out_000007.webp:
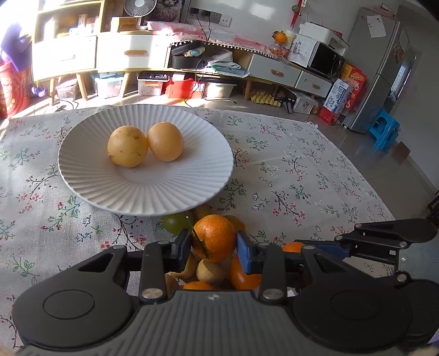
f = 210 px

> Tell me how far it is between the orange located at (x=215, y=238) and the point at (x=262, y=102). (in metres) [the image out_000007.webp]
~1.202 m
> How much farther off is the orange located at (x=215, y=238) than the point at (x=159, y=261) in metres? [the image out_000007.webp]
~0.035 m
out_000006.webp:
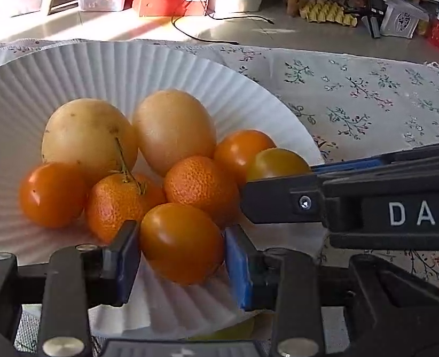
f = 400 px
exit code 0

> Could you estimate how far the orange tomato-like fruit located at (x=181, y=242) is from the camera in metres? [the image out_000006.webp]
~0.116 m
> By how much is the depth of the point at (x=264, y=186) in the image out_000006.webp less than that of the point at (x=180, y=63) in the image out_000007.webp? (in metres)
0.633 m
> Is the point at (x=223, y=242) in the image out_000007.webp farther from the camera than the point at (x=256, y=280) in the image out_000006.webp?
Yes
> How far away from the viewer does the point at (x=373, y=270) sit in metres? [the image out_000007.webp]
~0.164 m
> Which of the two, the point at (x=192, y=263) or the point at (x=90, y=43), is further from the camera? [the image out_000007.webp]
The point at (x=90, y=43)
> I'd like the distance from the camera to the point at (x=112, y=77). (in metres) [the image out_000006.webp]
~0.200 m
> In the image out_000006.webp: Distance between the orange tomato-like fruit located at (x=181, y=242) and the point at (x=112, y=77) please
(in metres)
~0.120 m
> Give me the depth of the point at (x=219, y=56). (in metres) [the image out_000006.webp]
~0.275 m
